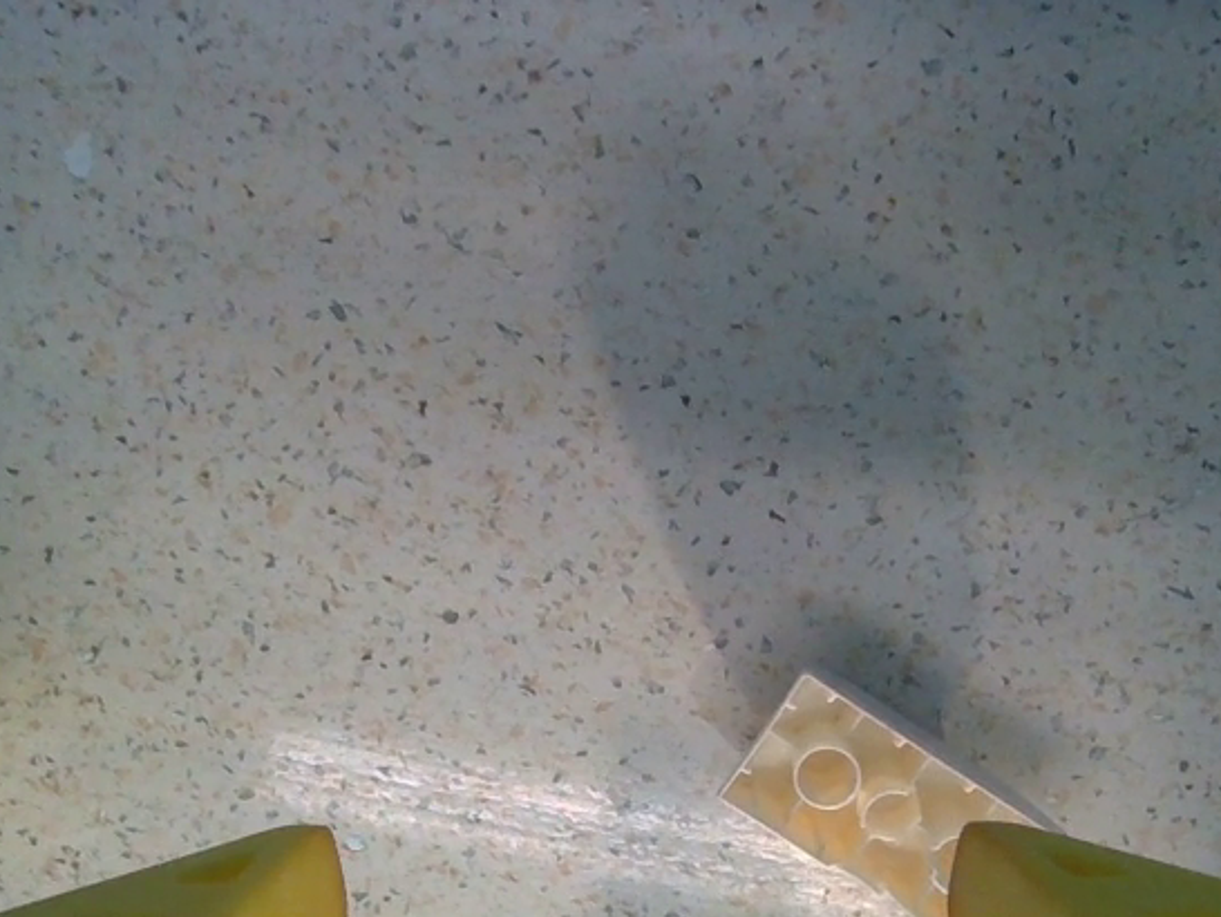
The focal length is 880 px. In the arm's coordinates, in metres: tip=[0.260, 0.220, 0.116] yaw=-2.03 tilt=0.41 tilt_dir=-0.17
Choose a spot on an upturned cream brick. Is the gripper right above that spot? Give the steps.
Upturned cream brick: at (886, 804)
Spot straight below the gripper: (699, 667)
Error right in the image ≈ 0.038 m
Error up in the image ≈ -0.023 m
Image right, in the arm's axes = (cos(yaw), sin(yaw)) = (cos(-2.03), sin(-2.03)) = (-0.443, -0.896)
Image up, in the arm's axes = (-sin(yaw), cos(yaw)) = (0.896, -0.443)
Move = error right × image right + error up × image up = 0.038 × (-0.443, -0.896) + (-0.023) × (0.896, -0.443) = (-0.037, -0.024) m
New position = tip + move = (0.260, 0.220) + (-0.037, -0.024) = (0.223, 0.196) m
Length of the move = √((-0.037)² + (-0.024)²) = 0.044 m
Lined up (within 0.02 m)? 0.044 ≥ 0.02, so no
